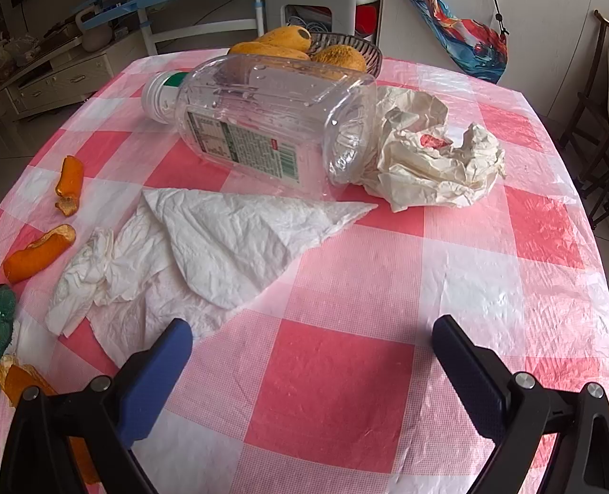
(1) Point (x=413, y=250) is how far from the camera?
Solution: 13.1 cm, roughly.
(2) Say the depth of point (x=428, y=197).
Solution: 11.3 cm from the camera.
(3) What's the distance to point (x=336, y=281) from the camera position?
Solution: 12.5 cm from the camera.
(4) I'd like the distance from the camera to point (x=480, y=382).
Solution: Around 6.9 cm.
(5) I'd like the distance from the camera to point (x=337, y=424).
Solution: 9.3 cm or so.
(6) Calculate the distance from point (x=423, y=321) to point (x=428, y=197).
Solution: I'd say 5.2 cm.
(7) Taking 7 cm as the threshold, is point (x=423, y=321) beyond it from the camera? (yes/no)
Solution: yes
